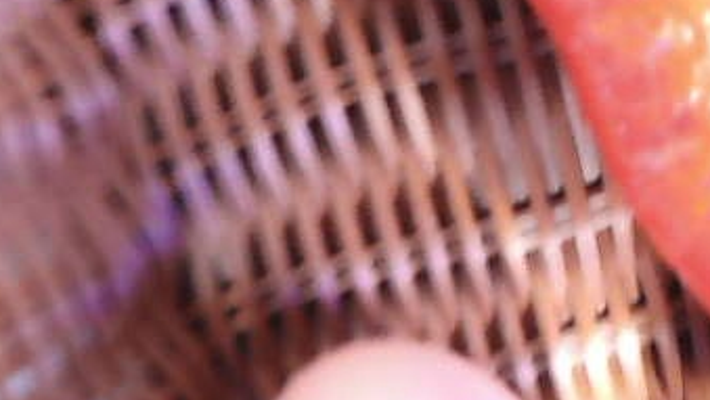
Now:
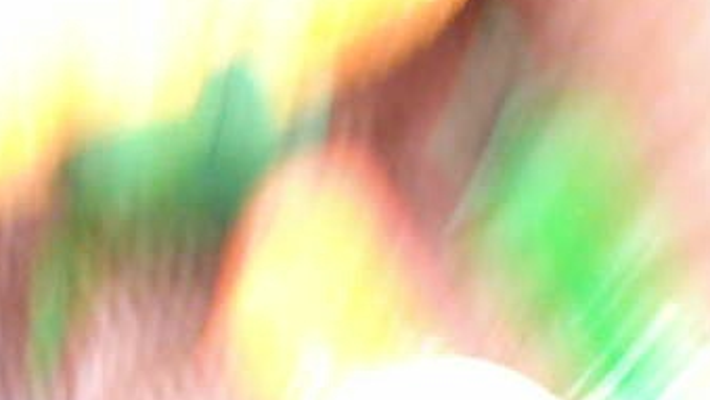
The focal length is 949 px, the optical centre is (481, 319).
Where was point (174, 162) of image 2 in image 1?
out of view
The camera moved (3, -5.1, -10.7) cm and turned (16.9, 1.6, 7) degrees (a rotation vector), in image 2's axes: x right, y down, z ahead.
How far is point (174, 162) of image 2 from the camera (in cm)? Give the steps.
Match in image 1: out of view, so can't triangulate
Depth by eye ≈ 19.5 cm
